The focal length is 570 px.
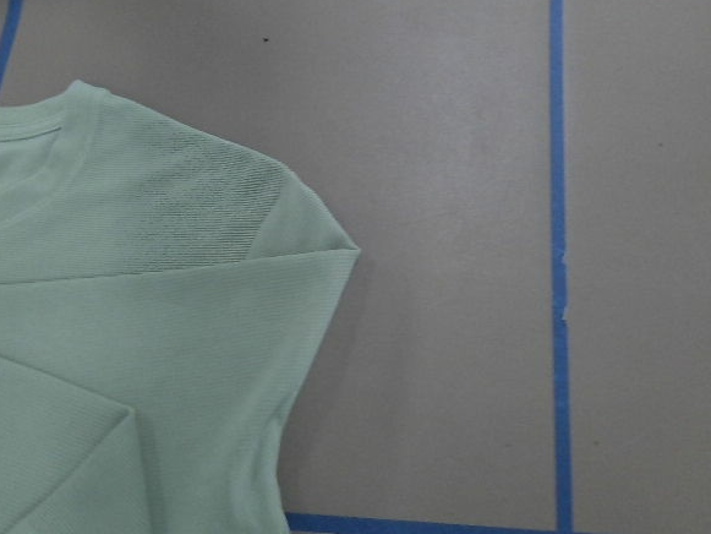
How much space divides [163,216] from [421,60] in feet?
0.704

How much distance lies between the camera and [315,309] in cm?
36.3

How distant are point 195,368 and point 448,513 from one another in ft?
0.575

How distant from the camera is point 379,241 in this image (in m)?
0.377

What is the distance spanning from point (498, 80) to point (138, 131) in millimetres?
258

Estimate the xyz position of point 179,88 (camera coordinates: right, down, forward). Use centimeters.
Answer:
(-12.5, -12.6, 40.0)

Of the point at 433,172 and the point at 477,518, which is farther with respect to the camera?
the point at 433,172

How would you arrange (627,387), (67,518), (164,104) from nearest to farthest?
(67,518) < (627,387) < (164,104)

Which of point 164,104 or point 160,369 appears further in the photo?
point 164,104

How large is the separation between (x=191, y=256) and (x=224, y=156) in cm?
7.4

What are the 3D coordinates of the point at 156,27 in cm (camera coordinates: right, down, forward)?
(-14.6, -17.5, 41.1)

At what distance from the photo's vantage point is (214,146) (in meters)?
0.389

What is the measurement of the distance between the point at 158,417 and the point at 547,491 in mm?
238

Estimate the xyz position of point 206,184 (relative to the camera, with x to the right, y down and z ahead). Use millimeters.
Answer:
(-101, -56, 382)

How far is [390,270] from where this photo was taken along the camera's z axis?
0.372 m

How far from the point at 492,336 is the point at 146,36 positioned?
1.062 feet

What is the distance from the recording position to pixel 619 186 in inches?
15.45

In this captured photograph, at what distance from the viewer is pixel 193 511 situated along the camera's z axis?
32.6cm

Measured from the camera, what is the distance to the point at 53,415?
0.339 metres

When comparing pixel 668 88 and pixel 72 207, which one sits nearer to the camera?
pixel 72 207

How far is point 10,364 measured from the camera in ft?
1.131

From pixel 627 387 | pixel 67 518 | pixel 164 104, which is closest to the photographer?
pixel 67 518

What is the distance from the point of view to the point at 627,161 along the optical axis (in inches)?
15.64
